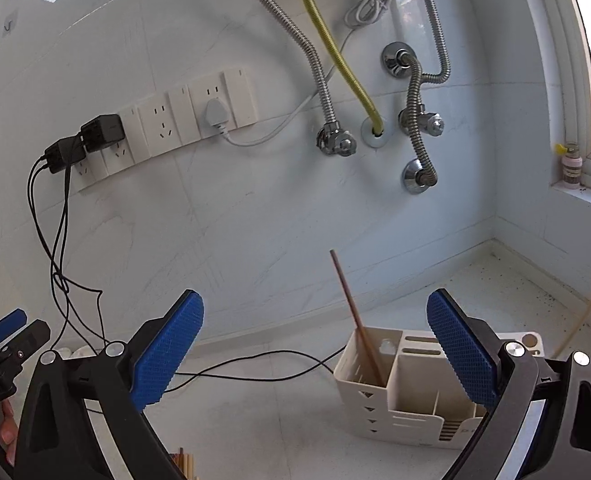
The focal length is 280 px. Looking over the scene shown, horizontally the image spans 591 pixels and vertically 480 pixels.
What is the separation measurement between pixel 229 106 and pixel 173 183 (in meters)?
0.146

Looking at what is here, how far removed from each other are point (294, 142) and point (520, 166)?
44.7 cm

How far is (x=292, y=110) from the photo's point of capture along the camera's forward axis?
14.95 inches

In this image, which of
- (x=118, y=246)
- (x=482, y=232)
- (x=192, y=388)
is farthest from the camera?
(x=482, y=232)

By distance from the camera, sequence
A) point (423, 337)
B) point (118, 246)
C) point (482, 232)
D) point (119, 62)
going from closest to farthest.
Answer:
point (423, 337) < point (119, 62) < point (118, 246) < point (482, 232)

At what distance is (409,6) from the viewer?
0.316m

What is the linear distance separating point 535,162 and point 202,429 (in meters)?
0.761

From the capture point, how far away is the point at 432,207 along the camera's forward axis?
0.487 metres

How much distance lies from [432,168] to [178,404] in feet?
1.982

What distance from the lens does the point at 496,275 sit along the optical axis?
493 mm

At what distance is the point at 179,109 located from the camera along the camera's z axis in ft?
1.131

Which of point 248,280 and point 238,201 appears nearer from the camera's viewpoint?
point 238,201

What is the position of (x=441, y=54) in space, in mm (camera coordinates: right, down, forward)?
(219, -279, 307)

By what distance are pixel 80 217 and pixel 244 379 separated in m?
0.422

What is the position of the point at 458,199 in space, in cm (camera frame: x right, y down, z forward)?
(32.9, -7.8, 48.9)

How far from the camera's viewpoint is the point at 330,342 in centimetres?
50.1

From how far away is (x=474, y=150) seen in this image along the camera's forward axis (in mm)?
449

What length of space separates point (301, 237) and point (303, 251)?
2.7 centimetres

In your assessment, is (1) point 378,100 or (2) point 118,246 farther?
(2) point 118,246

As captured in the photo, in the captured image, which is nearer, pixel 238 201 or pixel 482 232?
pixel 238 201

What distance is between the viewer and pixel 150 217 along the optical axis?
0.416 meters

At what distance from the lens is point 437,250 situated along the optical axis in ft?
1.749

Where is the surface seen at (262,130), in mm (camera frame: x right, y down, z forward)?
(-51, -161, 385)
